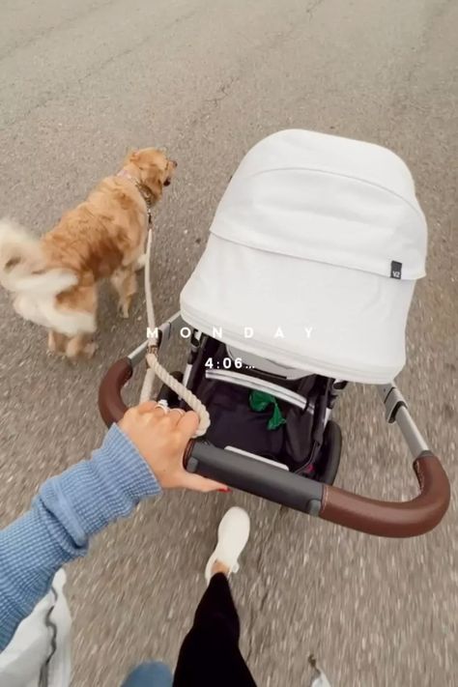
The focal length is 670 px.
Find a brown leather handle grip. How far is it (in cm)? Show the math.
Position in the image: (393, 511)
Edge pixels: (324, 519), (449, 493)
Size in the image = sqrt((449 - 324)^2 + (519 - 493)^2) = 128 px
Actual size ≈ 20.2 cm
Depth = focal length * actual size / size in the image = 670 * 20.2 / 128 = 105.7 cm
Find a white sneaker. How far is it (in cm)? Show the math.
Position in the image: (230, 541)
Edge pixels: (208, 584), (242, 508)
Size in the image = sqrt((242 - 208)^2 + (584 - 508)^2) = 83 px
Actual size ≈ 18.3 cm
Depth = focal length * actual size / size in the image = 670 * 18.3 / 83 = 147.7 cm
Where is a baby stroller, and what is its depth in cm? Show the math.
Position in the image: (301, 327)
Edge pixels: (293, 506), (313, 132)
Size in the image = sqrt((313 - 293)^2 + (506 - 132)^2) = 375 px
Actual size ≈ 70.3 cm
Depth = focal length * actual size / size in the image = 670 * 70.3 / 375 = 125.6 cm
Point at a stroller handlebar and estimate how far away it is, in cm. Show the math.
Position in the image: (299, 484)
Edge pixels: (99, 406), (438, 522)
Size in the image = sqrt((438 - 99)^2 + (522 - 406)^2) = 358 px
Actual size ≈ 57.6 cm
Depth = focal length * actual size / size in the image = 670 * 57.6 / 358 = 107.8 cm
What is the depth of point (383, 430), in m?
1.72
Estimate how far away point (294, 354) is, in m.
1.19
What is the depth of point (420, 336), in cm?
192.7
